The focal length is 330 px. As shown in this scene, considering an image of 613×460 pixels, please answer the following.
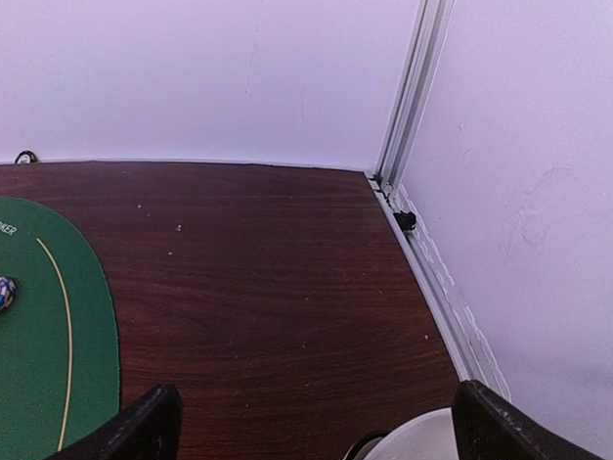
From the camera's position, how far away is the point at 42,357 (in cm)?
16.8

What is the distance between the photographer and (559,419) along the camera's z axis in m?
0.17

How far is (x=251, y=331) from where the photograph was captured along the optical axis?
22.7cm

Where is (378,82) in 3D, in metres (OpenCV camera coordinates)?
(0.093, -0.190, 0.393)

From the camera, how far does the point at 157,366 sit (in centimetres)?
19.0

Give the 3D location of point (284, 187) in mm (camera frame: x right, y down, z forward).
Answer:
(-25, -49, 381)

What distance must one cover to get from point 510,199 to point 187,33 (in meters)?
0.39

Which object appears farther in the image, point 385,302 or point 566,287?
point 385,302

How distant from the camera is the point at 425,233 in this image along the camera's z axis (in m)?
0.39

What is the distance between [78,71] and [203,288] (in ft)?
1.09

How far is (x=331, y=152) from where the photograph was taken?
0.45 m

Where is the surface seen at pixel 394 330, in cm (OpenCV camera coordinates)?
(6.9, 7.8, 24.6)

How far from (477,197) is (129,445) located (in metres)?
0.33

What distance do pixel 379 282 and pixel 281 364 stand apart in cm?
11.9

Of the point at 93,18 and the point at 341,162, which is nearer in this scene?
the point at 93,18

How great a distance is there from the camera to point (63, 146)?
38.1 centimetres

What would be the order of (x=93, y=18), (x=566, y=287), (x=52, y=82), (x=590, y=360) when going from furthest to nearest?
1. (x=52, y=82)
2. (x=93, y=18)
3. (x=566, y=287)
4. (x=590, y=360)

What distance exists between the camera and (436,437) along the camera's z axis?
11.8 centimetres

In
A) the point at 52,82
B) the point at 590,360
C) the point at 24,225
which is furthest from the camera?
the point at 52,82

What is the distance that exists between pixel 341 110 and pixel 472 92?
0.17 metres

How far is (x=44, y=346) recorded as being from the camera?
17.5 centimetres

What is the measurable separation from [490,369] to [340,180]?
276 millimetres

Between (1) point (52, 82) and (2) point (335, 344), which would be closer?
(2) point (335, 344)
